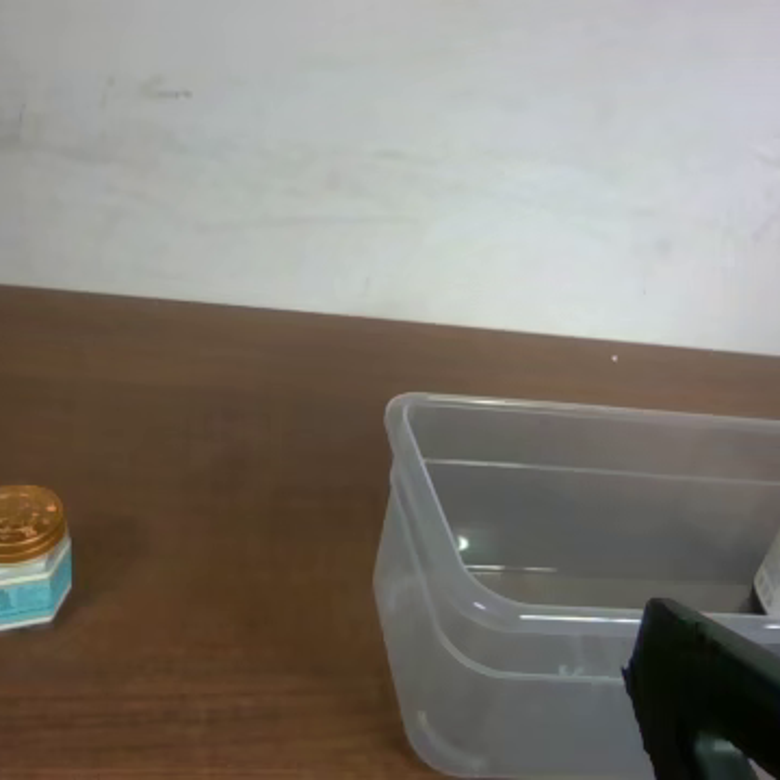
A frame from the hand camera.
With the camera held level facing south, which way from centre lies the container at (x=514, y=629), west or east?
West.
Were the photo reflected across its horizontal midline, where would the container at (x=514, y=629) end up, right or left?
Right.
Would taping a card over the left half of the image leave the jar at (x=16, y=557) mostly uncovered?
No.
